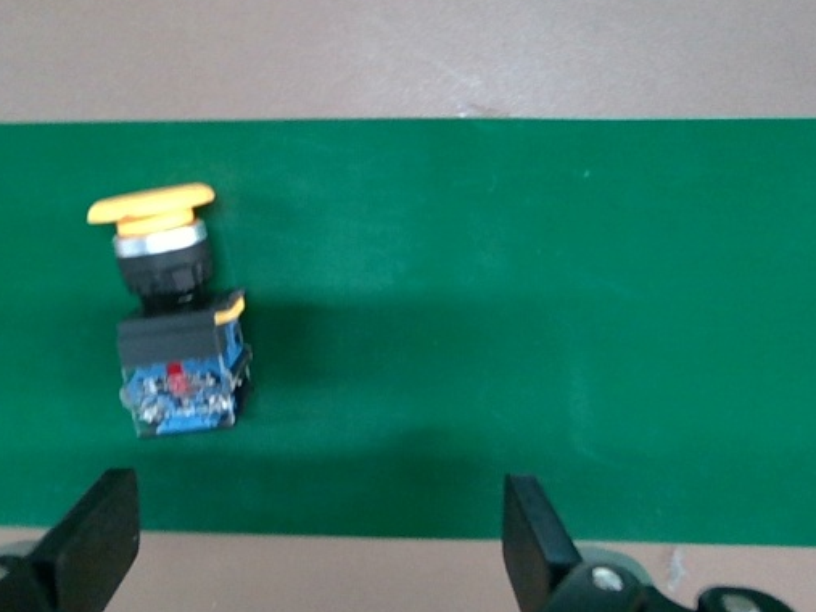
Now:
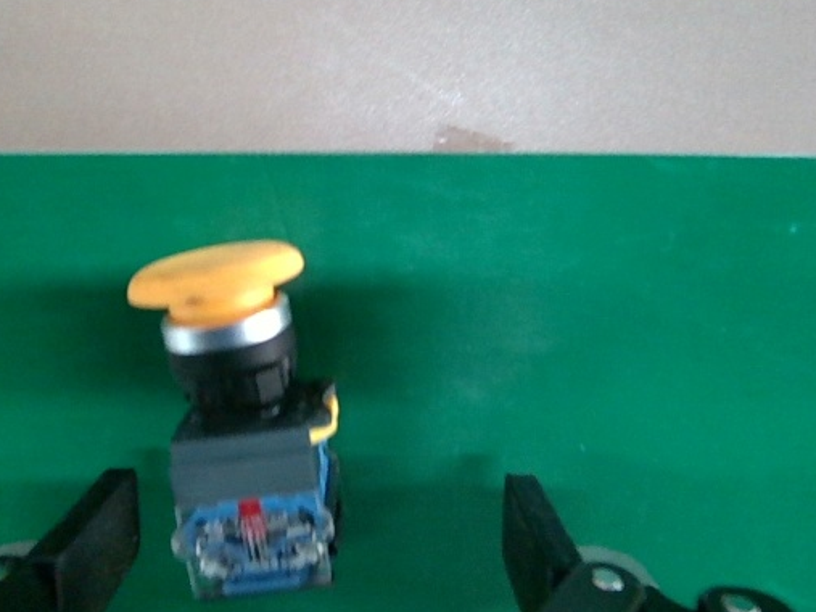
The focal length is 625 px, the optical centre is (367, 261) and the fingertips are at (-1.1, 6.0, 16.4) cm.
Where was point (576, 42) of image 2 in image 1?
[573, 34]
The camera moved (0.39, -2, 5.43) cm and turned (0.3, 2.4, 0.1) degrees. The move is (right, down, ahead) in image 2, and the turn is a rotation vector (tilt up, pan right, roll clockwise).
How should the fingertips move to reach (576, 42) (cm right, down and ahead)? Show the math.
Match in image 1: (573, 34)
Lens distortion: small
Corrected for the turn = (573, 34) rotated by (-0.3, -2.4, -0.1) degrees = (544, 40)
Disparity in x = 544 - 576 = -32 px
Pixels from centre = 544 - 367 = 177 px
Depth = (focal length * move right - pixels from centre * move ahead) / disparity = (625 * 0.39 - 177 * 5.43) / (-32) = (243.75 - 961.11) / (-32) = -717.36 / (-32) = 22.4 cm
Right of the camera = (x - centre x) * depth / focal length = (576 - 367) * 22.4 / 625 = 7.5 cm
Down from the camera = (y - centre y) * depth / focal length = (42 - 261) * 22.4 / 625 = -7.8 cm
From the fingertips = (right, down, depth) - fingertips = (7.5, -7.8, 22.4) - (-1.1, 6.0, 16.4) = (8.6, -13.8, 6.0) cm
If I closed now, would that point be between the fingertips? no
